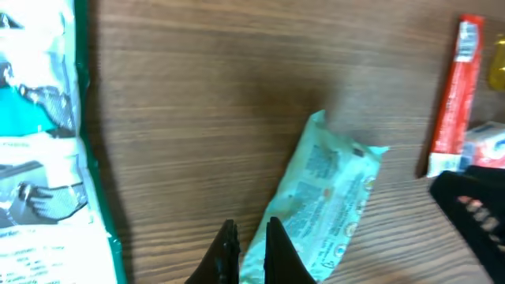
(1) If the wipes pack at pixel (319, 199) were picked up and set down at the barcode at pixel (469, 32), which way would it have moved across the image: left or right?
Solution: right
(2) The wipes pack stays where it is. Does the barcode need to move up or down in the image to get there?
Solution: down
